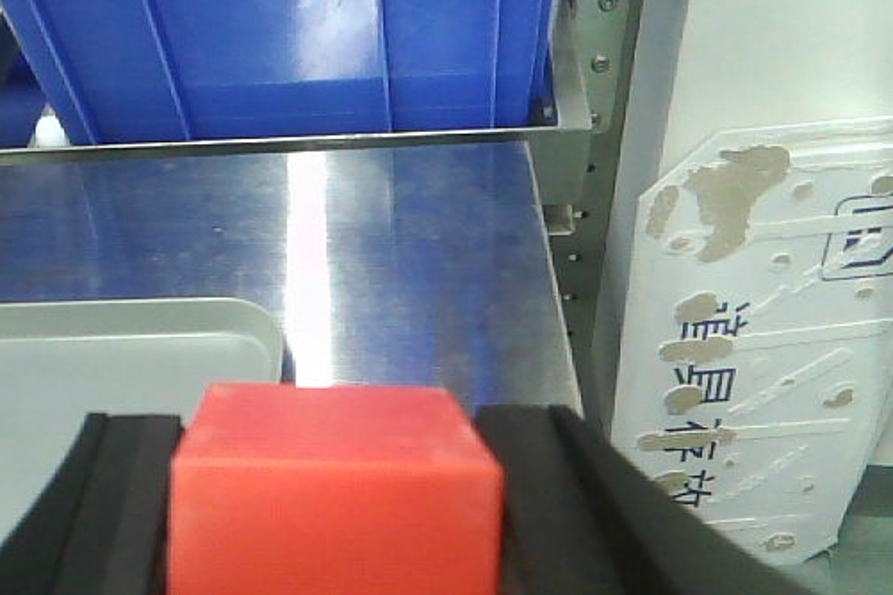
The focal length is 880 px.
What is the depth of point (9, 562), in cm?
8.4
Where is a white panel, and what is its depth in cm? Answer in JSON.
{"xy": [772, 332], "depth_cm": 93.3}
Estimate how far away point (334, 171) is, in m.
0.533
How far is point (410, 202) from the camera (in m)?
0.500
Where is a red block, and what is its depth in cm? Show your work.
Location: (327, 547)
Opposite edges: (168, 536), (501, 536)
Apparent span = 501 - 168 = 333 px
Actual span ≈ 3.4 cm
Distance from the camera = focal length · actual span / apparent span = 880 · 3.4 / 333 = 9.0 cm
